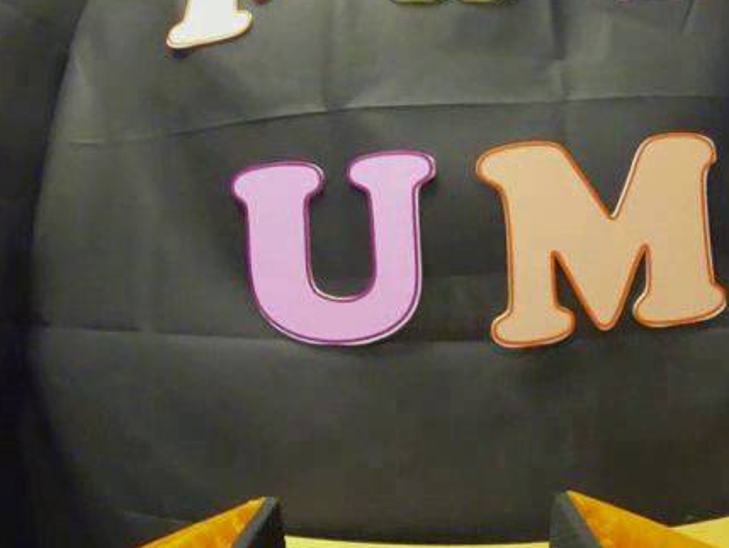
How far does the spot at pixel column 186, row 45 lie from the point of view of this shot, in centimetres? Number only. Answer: 88.9
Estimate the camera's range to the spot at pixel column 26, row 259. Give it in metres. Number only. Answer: 0.878
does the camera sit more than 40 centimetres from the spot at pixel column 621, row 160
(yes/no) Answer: yes
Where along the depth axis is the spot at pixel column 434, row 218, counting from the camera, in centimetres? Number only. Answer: 73.2
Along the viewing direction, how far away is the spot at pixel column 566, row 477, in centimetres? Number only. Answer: 66.8
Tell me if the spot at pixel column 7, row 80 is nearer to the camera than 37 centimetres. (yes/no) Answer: no
